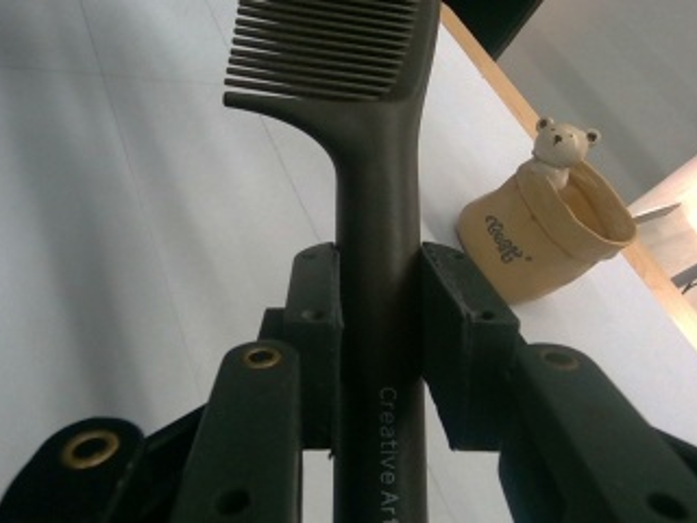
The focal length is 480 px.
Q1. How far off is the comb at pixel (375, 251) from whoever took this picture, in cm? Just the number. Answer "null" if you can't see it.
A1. 8.5

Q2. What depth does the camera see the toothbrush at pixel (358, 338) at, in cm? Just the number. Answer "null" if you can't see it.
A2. null

